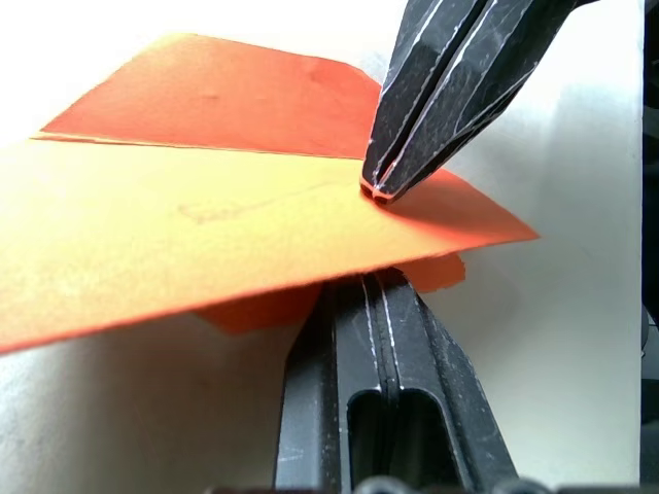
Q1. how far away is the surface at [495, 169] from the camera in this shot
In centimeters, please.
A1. about 14.8 centimetres

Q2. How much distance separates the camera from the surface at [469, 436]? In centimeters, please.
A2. about 5.4 centimetres

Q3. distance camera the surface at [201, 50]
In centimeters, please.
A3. about 11.9 centimetres

